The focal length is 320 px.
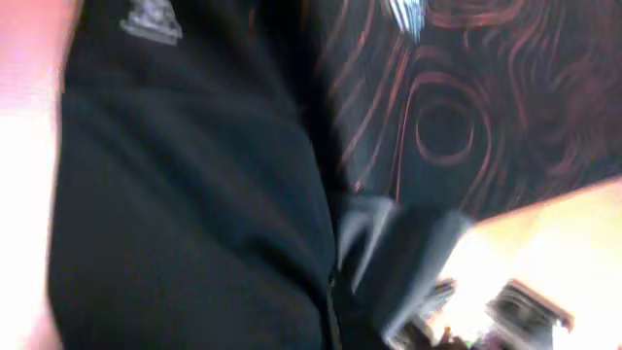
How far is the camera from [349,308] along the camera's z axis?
69mm

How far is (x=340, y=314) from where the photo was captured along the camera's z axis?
0.216 feet

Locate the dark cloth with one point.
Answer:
(194, 194)
